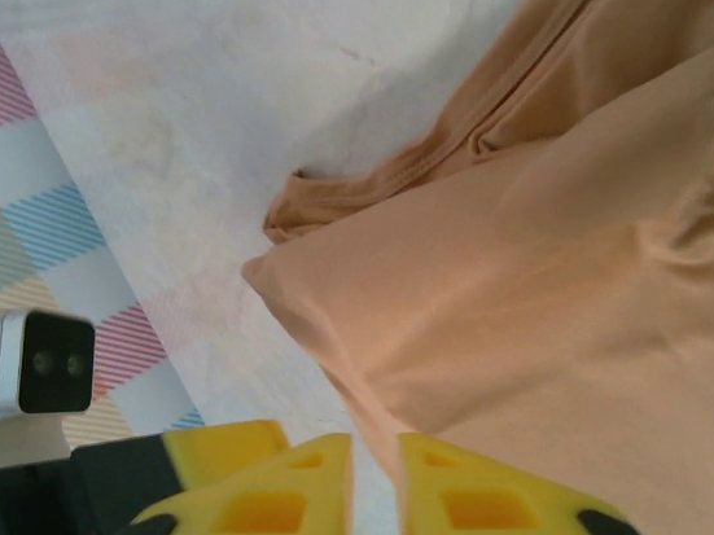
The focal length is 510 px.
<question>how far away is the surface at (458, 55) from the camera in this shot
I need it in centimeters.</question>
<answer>16.1 cm or so.</answer>
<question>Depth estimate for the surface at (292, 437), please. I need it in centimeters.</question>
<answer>The depth is 44.7 cm.</answer>
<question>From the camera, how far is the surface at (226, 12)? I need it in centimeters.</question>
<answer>Estimated at 23.8 cm.</answer>
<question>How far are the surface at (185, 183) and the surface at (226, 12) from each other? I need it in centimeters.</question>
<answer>Close to 15.0 cm.</answer>
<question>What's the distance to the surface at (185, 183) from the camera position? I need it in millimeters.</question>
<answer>Roughly 361 mm from the viewpoint.</answer>
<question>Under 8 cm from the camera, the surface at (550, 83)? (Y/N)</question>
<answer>N</answer>
